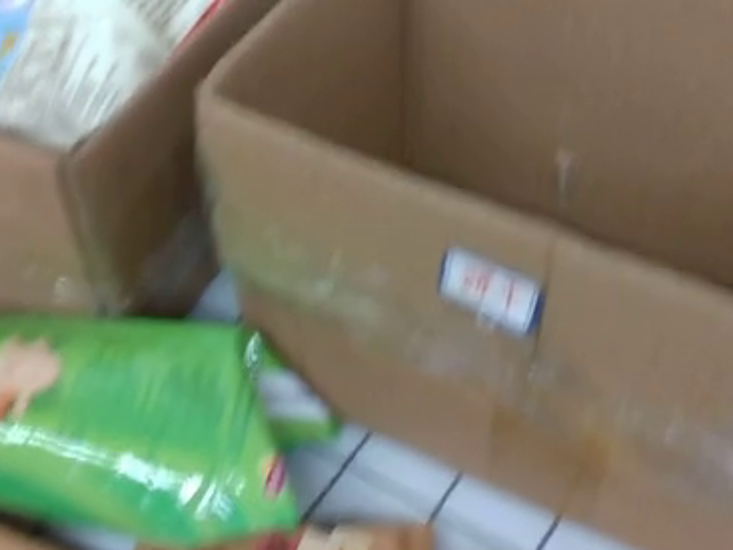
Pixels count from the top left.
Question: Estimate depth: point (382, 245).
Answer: 0.443 m.

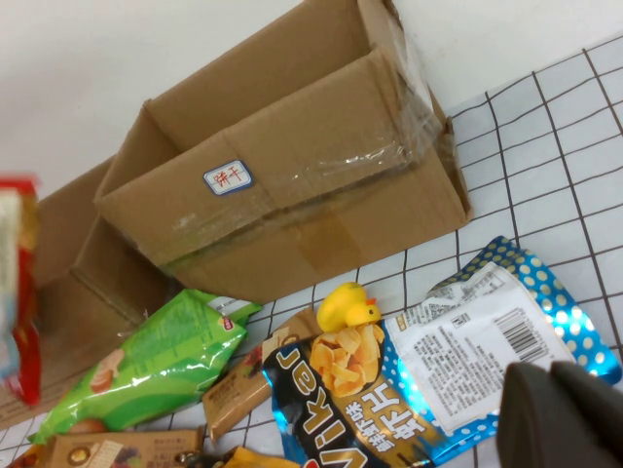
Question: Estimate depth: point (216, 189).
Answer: 0.487 m.

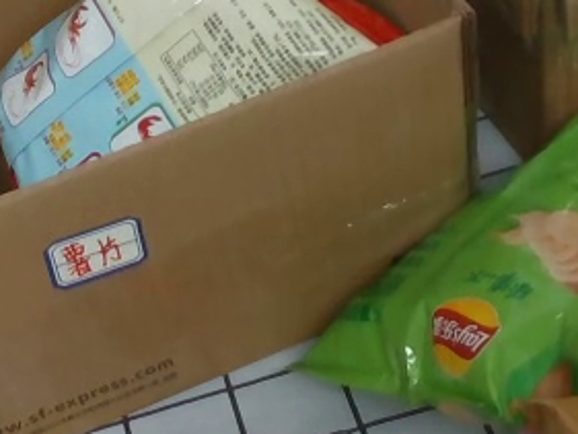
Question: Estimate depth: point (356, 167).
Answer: 0.505 m.

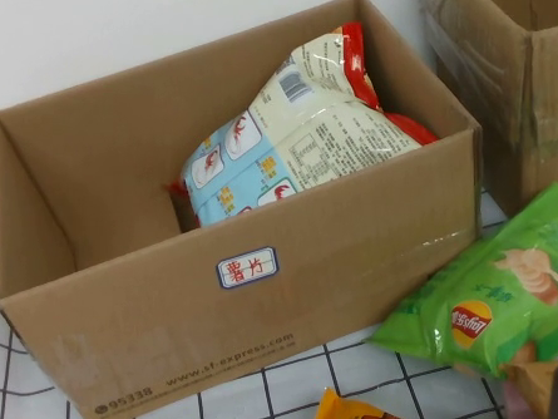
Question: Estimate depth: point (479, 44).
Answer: 0.540 m.

